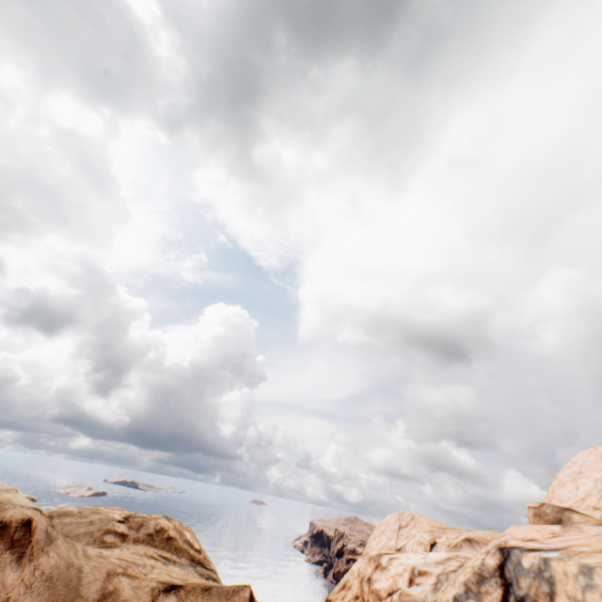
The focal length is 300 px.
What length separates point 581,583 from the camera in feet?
43.4

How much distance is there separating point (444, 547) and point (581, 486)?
19.5 meters

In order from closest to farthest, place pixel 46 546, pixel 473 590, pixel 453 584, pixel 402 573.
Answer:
pixel 46 546
pixel 473 590
pixel 453 584
pixel 402 573

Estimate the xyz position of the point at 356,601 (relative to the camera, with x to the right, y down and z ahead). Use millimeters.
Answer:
(9843, 53760, 53844)

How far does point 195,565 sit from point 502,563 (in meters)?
18.1

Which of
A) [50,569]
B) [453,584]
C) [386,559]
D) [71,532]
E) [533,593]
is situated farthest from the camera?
[386,559]

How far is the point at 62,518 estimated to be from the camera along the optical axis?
9.21 metres

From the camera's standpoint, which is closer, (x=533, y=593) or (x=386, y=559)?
(x=533, y=593)

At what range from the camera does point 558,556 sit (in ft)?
48.9

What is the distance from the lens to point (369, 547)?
60.1 m

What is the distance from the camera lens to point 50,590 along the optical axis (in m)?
5.43

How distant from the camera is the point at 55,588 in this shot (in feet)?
18.1

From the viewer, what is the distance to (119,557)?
285 inches

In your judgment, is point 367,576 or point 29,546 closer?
point 29,546

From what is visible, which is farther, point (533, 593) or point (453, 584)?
point (453, 584)

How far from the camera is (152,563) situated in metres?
7.43

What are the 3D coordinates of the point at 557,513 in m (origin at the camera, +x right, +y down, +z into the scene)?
(28.47, 23.56, 33.44)

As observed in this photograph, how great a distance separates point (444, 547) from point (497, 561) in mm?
33058

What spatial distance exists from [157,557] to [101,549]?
151cm

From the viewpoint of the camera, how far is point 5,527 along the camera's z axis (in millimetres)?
5895

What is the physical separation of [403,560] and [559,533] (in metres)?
12.3

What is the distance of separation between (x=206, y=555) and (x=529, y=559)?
16981mm

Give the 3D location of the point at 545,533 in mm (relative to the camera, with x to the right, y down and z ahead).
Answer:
(14812, 14127, 18266)
